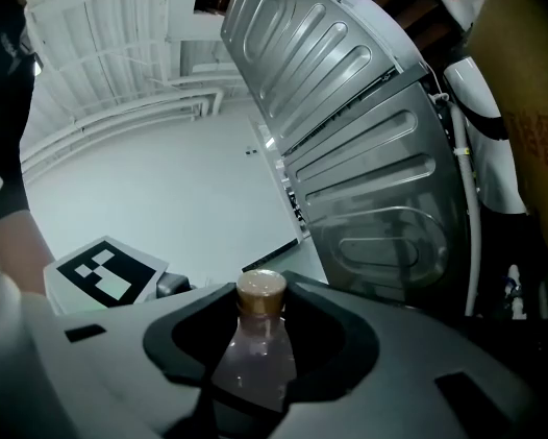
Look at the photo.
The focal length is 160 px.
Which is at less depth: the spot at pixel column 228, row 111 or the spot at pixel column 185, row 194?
spot at pixel column 185, row 194
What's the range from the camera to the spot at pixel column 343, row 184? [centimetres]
42.5
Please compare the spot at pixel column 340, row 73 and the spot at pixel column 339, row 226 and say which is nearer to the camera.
spot at pixel column 340, row 73
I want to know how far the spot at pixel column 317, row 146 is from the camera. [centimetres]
43.9
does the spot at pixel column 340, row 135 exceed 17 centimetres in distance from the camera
yes
